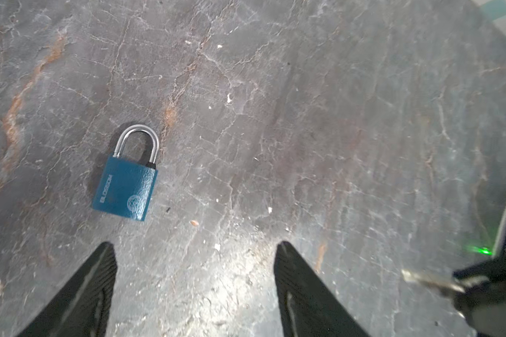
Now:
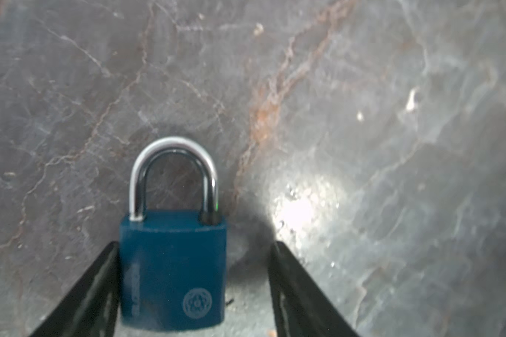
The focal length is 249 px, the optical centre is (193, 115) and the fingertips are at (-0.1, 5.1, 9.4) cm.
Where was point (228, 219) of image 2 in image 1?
[160, 164]
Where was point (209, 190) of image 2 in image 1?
[155, 147]
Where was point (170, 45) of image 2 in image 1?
[122, 87]
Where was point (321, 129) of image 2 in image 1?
[195, 115]
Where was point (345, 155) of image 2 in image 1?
[208, 125]
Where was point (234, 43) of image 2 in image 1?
[150, 83]
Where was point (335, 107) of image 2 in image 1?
[198, 105]
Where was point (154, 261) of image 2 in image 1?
[119, 175]
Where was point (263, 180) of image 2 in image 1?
[173, 142]
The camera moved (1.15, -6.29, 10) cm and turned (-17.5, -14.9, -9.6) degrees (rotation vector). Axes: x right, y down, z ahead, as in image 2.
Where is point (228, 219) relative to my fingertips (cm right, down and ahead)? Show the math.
Match in image 1: (160, 164)
Lens distortion: small
With the camera's turn undone = (160, 164) rotated by (17.5, 14.9, 9.6) degrees = (224, 86)
Disparity in y = 86 − 219 = -133 px
Pixels from centre = 86 − 115 = -29 px
Depth = (focal length × move down − pixels from centre × move ahead) ÷ disparity = (249 × (-6.29) − (-29) × 10) ÷ (-133) = (-1566.21 − (-290)) ÷ (-133) = -1276.21 ÷ (-133) = 9.6 cm
Right of the camera ≈ 1.4 cm
Down from the camera ≈ 3.7 cm
Offset = (right, down, depth) − fingertips = (1.4, 3.7, 9.6) − (-0.1, 5.1, 9.4) = (1.5, -1.4, 0.2) cm
Is that point where the fingertips would close? maybe
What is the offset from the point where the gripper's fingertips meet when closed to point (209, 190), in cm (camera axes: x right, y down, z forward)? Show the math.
Match in image 1: (155, 147)
Lens distortion: small
With the camera's turn undone = (155, 147) rotated by (17.5, 14.9, 9.6) degrees = (222, 69)
Disparity in y = 69 − 190 = -121 px
Pixels from centre = 69 − 115 = -46 px
Depth = (focal length × move down − pixels from centre × move ahead) ÷ disparity = (249 × (-6.29) − (-46) × 10) ÷ (-121) = (-1566.21 − (-460)) ÷ (-121) = -1106.21 ÷ (-121) = 9.1 cm
Right of the camera ≈ 0.6 cm
Down from the camera ≈ 2.6 cm
Offset = (right, down, depth) − fingertips = (0.6, 2.6, 9.1) − (-0.1, 5.1, 9.4) = (0.7, -2.5, -0.3) cm
Is that point where the fingertips would close? no
